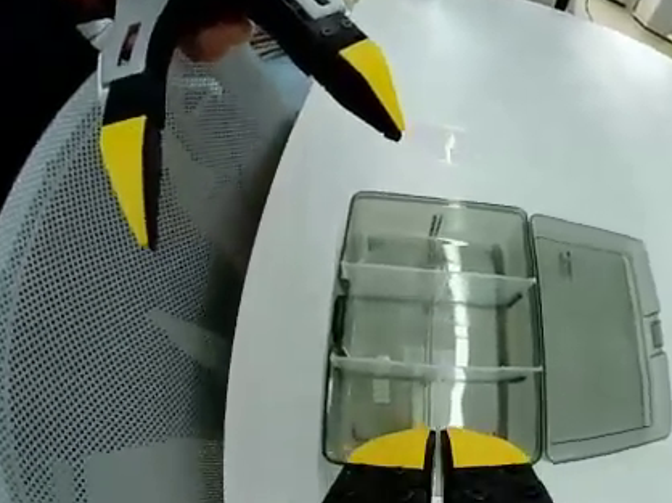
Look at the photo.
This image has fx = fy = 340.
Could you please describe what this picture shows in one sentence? An open, clear plastic box with compartments sits on a white table, with yellow-and-black gripper fingers at the bottom edge and another pair at the upper left beside a grey mesh surface.
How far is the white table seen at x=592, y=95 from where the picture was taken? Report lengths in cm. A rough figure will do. 33 centimetres
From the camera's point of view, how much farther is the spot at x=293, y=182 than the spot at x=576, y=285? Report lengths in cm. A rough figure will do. 10 centimetres
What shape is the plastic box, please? Rectangular
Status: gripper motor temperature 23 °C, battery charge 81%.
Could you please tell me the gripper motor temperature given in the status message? 23 °C
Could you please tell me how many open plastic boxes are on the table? There is one open plastic box on the table.
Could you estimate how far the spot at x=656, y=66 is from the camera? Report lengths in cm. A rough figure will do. 39 centimetres
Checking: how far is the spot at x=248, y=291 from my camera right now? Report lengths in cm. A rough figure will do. 25 centimetres
